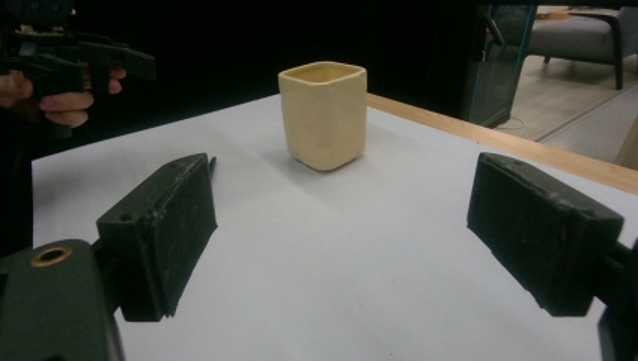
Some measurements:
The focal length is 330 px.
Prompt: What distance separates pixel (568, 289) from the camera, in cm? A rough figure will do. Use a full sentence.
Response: The distance from the camera to pixel (568, 289) is 6 centimetres.

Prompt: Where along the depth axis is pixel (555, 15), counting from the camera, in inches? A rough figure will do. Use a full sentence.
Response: In this image, the depth of pixel (555, 15) is roughly 110 inches.

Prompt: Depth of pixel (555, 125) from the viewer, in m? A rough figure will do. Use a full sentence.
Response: Pixel (555, 125) has a depth from the camera of 2.11 metres.

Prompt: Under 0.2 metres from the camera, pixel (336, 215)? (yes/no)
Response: No

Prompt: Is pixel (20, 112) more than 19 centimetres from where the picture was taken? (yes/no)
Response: Yes

